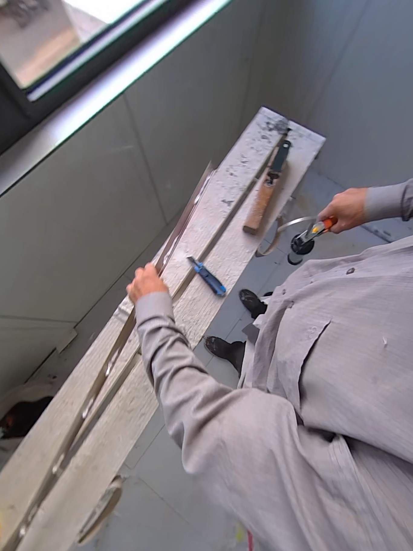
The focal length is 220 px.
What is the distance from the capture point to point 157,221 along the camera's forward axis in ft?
4.92

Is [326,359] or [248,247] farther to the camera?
[248,247]

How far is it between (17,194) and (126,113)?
666 mm

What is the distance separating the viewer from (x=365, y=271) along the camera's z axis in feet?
0.76

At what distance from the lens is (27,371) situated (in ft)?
4.04

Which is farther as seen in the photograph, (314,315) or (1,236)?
(1,236)

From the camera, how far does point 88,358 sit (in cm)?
65.0

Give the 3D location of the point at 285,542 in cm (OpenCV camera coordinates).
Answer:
(6.4, 21.5, 17.9)

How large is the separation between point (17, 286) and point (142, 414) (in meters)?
1.17

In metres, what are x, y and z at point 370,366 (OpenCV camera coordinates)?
(0.126, 0.069, 0.170)

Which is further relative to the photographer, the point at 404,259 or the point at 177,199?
the point at 177,199

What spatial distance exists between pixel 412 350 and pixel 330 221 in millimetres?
452

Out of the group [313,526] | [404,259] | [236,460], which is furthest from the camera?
[236,460]

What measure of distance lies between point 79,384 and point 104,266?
1042mm

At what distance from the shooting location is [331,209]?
1.671 feet

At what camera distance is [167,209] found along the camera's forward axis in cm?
146.3

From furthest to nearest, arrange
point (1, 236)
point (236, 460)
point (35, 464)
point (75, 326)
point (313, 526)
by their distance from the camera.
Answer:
point (75, 326) > point (1, 236) > point (35, 464) > point (236, 460) > point (313, 526)

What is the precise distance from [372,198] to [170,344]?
498 mm

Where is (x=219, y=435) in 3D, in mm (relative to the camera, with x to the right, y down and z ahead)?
(15, 186, 259)

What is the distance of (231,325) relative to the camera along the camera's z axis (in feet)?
4.63

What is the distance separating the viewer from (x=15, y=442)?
88.7 centimetres

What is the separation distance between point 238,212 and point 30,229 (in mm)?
1133

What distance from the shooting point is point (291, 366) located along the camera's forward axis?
0.26m
